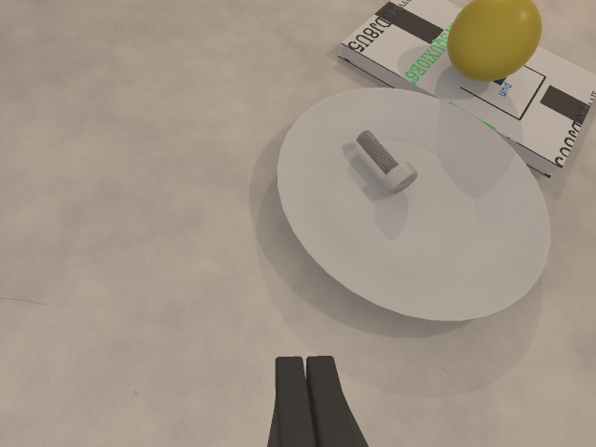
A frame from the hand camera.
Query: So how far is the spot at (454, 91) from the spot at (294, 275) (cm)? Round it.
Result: Roughly 22 cm.
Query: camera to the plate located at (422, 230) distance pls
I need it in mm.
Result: 284 mm from the camera.
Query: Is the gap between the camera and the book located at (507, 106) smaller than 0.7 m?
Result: yes
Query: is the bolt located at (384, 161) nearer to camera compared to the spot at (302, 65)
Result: yes
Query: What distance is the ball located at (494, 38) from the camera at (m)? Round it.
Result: Around 0.31 m.
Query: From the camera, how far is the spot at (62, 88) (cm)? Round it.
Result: It's roughly 30 cm from the lens.
